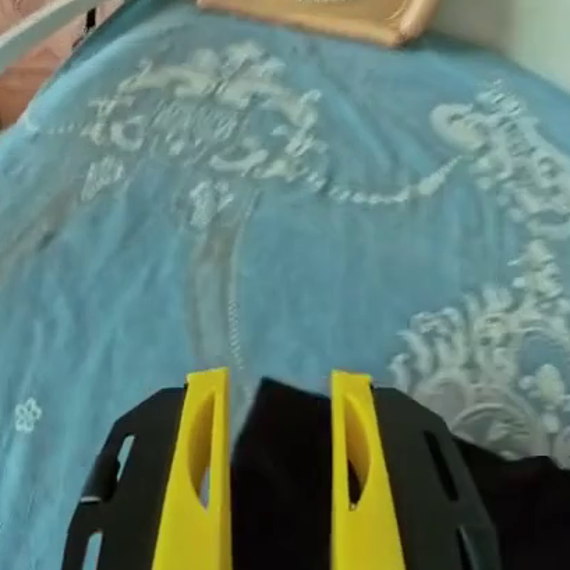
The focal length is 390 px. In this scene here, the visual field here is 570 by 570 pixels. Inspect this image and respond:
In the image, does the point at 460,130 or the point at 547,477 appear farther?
the point at 460,130

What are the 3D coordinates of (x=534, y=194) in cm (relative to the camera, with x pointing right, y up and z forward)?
(35.5, 15.0, 50.7)

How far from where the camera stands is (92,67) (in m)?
0.571

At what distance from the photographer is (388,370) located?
0.334 meters

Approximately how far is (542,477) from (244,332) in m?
0.278

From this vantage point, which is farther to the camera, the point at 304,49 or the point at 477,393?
the point at 304,49

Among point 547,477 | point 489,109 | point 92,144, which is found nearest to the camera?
point 547,477

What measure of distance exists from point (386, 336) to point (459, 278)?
120 millimetres

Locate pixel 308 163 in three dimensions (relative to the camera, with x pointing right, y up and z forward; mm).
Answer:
(28, 147, 471)

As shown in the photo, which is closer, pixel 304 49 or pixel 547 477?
pixel 547 477

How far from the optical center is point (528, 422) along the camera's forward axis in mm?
320

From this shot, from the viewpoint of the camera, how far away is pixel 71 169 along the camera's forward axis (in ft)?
1.435

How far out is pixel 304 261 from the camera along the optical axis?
39.0cm

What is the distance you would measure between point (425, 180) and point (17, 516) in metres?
0.559

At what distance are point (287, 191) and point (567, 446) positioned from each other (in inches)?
15.80

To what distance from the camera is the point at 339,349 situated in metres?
0.341

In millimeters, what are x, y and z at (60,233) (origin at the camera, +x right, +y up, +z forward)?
(-235, 66, 383)

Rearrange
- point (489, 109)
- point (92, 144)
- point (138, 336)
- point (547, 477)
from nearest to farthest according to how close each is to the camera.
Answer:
point (547, 477), point (138, 336), point (92, 144), point (489, 109)

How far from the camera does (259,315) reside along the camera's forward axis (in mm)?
351

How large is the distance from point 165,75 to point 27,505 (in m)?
0.593

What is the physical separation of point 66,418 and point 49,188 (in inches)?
11.14

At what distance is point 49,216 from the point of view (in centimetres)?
39.5

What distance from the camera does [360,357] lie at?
33.9 cm
